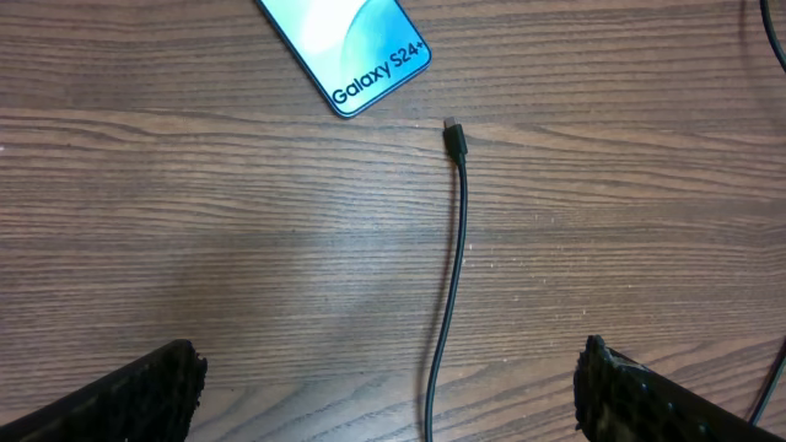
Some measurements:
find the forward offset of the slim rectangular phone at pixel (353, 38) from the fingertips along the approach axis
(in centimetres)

~20 centimetres

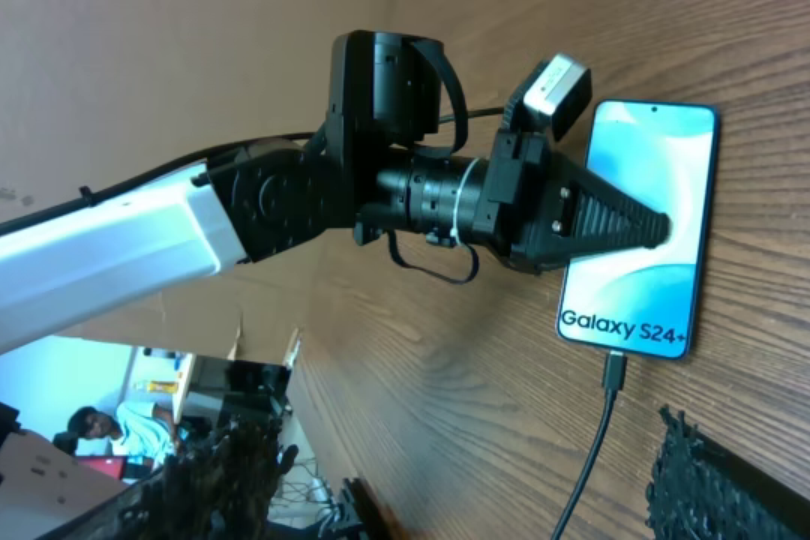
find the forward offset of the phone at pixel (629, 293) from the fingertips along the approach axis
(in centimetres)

~19 centimetres

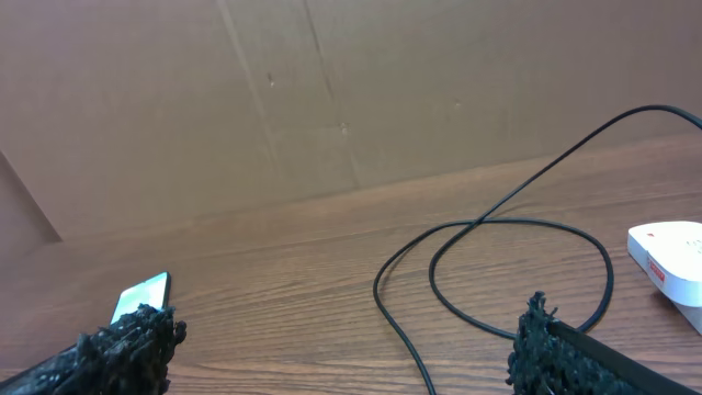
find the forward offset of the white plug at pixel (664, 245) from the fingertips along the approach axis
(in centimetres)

~18 centimetres

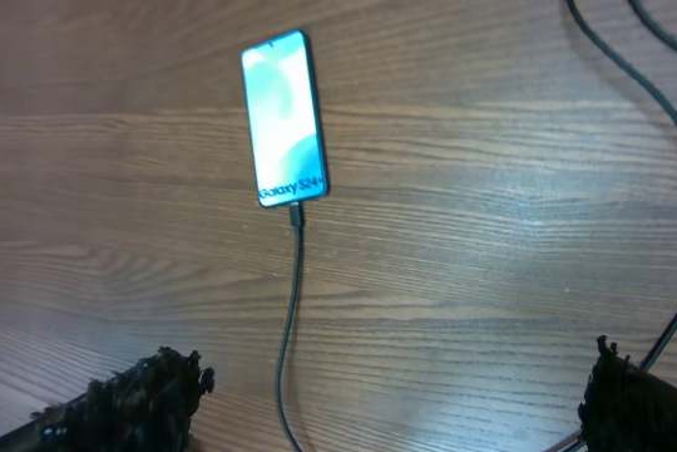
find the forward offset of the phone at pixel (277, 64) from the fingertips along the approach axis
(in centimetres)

~34 centimetres

